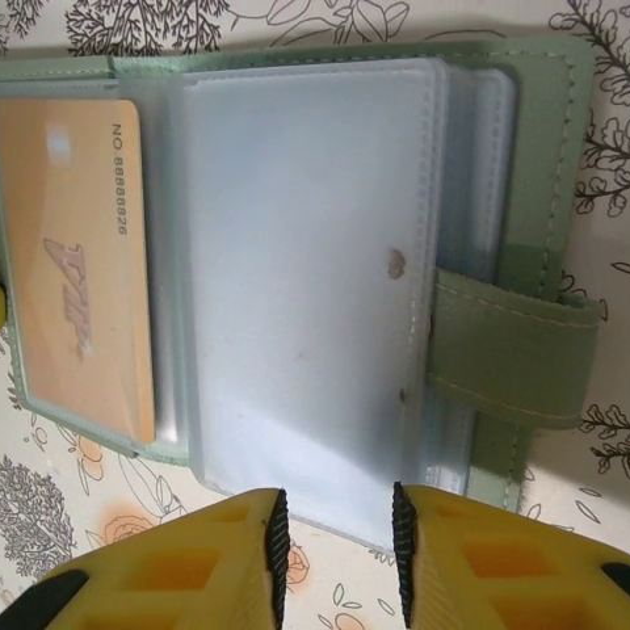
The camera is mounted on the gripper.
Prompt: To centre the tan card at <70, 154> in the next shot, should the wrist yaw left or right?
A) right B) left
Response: B

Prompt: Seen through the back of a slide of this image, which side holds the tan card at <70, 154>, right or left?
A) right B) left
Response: A

